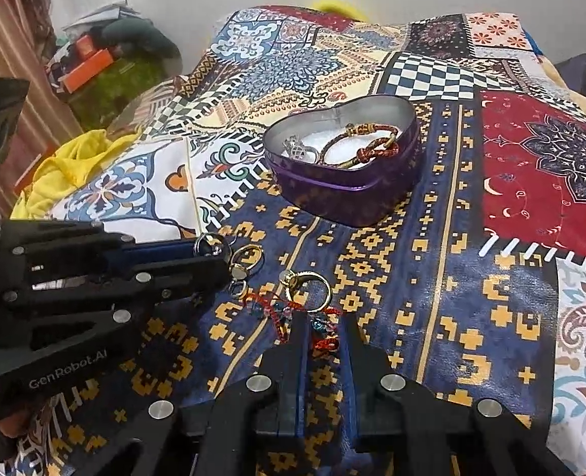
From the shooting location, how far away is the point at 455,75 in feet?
0.841

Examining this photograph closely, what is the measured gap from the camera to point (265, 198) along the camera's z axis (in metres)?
0.203

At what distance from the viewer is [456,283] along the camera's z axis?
115 millimetres

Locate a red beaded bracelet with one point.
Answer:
[326,341]

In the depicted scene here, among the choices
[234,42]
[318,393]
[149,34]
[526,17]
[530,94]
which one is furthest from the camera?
[149,34]

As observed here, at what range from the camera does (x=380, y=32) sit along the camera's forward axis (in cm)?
59.5

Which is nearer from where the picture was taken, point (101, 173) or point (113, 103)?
point (101, 173)

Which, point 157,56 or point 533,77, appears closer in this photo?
point 533,77

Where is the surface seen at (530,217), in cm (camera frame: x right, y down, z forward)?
(12.0, -1.2, 12.6)

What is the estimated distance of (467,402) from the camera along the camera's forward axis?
0.276 ft

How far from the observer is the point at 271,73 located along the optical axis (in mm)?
329

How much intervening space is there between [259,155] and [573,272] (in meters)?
0.224

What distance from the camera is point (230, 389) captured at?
0.074m

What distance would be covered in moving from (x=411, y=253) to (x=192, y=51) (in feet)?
5.945

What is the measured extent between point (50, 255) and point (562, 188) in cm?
27.7

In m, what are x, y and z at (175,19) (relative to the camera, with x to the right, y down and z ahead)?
(-0.666, -1.188, 1.313)

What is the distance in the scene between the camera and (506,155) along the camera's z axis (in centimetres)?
16.3

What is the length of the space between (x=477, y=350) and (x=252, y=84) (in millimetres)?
337
